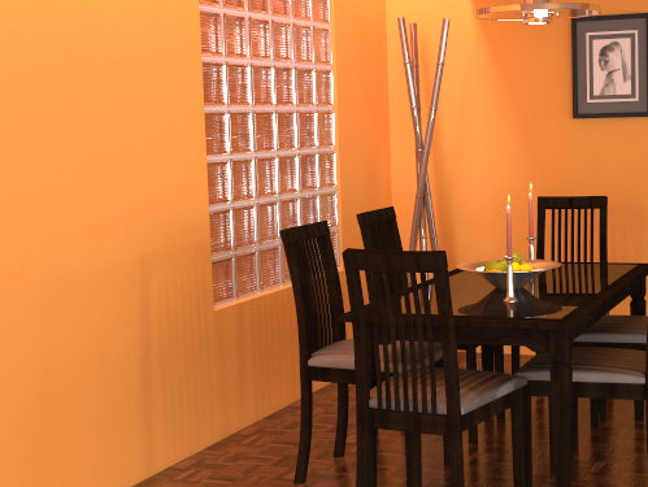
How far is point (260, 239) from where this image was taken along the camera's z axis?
14.6 feet

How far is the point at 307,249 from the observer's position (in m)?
3.70

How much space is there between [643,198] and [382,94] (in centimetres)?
133

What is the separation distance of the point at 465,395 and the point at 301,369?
2.54ft

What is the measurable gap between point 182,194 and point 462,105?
190cm

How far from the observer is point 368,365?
9.89 feet

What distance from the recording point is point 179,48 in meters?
3.92

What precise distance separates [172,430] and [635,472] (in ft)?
5.00

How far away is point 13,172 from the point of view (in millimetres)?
3202

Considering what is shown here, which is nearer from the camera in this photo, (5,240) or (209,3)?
(5,240)

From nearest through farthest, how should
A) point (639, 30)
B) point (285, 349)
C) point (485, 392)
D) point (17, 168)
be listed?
point (485, 392) < point (17, 168) < point (285, 349) < point (639, 30)

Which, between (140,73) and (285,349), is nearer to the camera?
(140,73)

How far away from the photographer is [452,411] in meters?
2.88

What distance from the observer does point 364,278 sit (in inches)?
209

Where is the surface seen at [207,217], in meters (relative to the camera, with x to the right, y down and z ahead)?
(-0.40, -0.09, 4.08)

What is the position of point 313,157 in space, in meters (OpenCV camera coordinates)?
(-0.04, -0.36, 4.87)

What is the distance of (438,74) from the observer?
509 centimetres

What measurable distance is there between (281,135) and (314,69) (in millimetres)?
419

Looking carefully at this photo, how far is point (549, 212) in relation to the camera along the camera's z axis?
526 cm

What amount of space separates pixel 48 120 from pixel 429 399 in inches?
52.6

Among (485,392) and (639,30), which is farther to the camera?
(639,30)

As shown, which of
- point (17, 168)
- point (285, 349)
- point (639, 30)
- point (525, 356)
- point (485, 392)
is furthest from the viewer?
point (525, 356)

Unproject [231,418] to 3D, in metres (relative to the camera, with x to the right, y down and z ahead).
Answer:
(-0.33, 0.64, 4.25)
